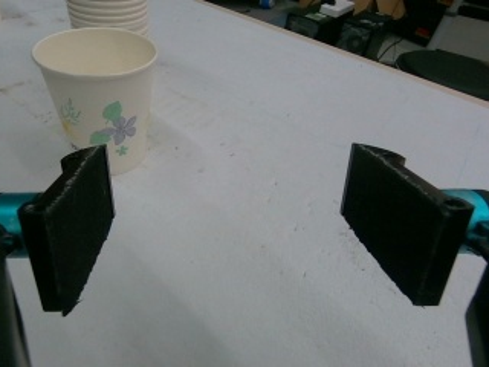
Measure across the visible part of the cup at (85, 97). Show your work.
Actual size ≈ 6.0 cm
Endpoints: (50, 93), (151, 105)
Apparent size = √((151 - 50)² + (105 - 93)²) = 102 px
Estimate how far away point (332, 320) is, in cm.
17.2
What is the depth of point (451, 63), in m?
1.01
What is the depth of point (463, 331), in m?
0.17
